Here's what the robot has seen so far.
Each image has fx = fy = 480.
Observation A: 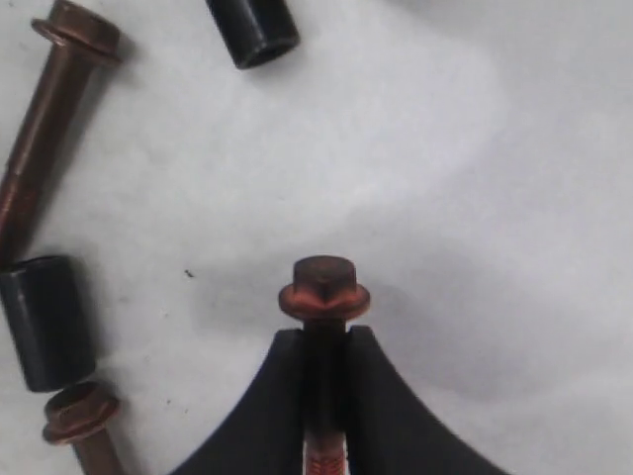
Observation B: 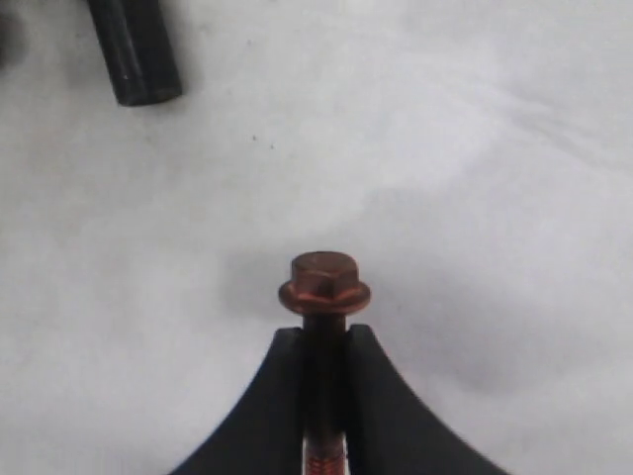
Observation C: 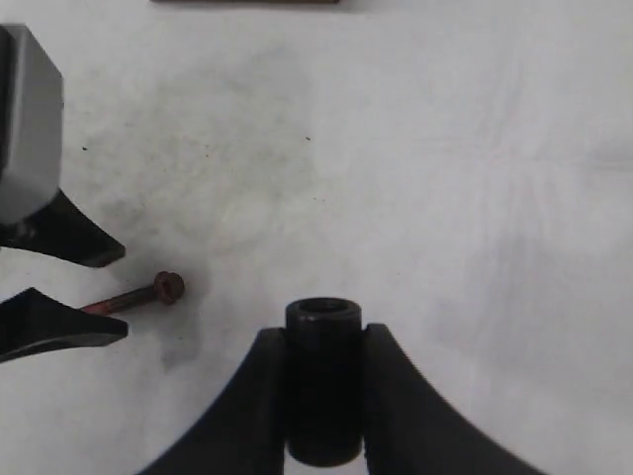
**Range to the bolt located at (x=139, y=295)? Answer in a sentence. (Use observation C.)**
From the lens, the bolt located at (x=139, y=295) is about 29.7 cm away.

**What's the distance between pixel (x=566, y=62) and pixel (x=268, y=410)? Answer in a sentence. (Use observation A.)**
In the real scene, pixel (x=566, y=62) and pixel (x=268, y=410) are separated by 12.0 cm, point to point.

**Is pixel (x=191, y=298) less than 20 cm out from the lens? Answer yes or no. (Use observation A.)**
Yes

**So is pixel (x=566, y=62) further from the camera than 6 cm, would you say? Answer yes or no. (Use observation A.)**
Yes

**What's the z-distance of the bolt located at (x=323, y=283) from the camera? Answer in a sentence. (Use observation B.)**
The estimated depth of the bolt located at (x=323, y=283) from the camera is 9.7 cm.

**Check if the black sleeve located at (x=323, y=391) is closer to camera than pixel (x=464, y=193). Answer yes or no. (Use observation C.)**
Yes

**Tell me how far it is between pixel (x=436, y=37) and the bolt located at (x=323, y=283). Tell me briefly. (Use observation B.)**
Straight-line distance, pixel (x=436, y=37) to the bolt located at (x=323, y=283): 8.9 cm.

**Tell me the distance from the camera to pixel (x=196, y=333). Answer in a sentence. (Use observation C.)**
The distance between the lens and pixel (x=196, y=333) is 29.4 cm.

